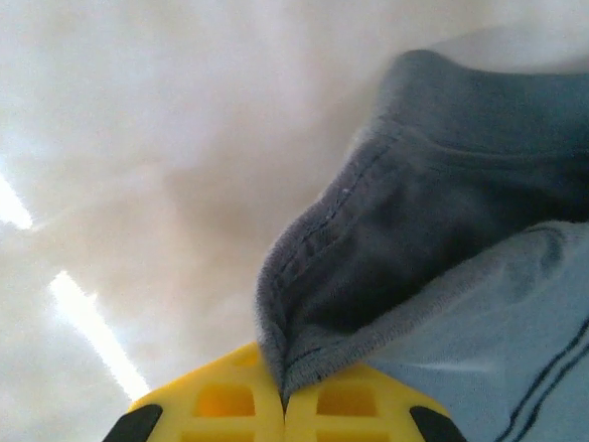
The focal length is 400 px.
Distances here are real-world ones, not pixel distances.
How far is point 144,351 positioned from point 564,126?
0.503 ft

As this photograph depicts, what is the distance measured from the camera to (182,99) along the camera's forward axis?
0.10 m

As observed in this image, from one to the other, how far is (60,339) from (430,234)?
11.6 cm

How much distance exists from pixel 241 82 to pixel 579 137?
0.11 metres

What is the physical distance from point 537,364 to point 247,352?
0.14 m

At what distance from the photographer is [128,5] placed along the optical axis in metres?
0.09

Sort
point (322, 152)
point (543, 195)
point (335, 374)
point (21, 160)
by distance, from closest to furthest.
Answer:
point (335, 374), point (21, 160), point (322, 152), point (543, 195)

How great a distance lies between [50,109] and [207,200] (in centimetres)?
4.5

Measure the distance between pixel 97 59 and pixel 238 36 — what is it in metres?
0.04

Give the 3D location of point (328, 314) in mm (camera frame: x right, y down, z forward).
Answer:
(10, 28, 118)

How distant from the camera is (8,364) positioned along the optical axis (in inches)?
4.32

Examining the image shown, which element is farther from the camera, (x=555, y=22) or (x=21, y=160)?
(x=555, y=22)

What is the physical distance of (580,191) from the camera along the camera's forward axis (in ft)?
0.46

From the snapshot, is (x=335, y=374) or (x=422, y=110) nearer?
(x=335, y=374)

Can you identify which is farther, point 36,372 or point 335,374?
point 36,372

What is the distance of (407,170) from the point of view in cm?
12.2

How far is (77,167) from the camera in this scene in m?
0.10

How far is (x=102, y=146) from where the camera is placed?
0.10m

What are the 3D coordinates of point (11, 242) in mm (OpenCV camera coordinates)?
(-74, 6, 100)

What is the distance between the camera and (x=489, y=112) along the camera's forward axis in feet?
0.41

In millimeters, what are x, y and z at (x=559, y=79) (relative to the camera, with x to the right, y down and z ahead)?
(84, -45, 127)

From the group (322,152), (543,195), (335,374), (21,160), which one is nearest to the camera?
(335,374)

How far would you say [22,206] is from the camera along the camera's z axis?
0.10 meters
